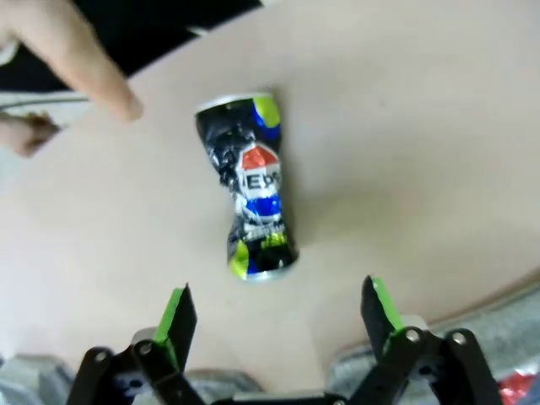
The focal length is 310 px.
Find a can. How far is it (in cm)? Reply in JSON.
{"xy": [248, 185], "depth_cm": 18.0}
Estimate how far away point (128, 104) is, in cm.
11.4
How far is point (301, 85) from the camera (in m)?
0.20
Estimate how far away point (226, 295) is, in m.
0.26
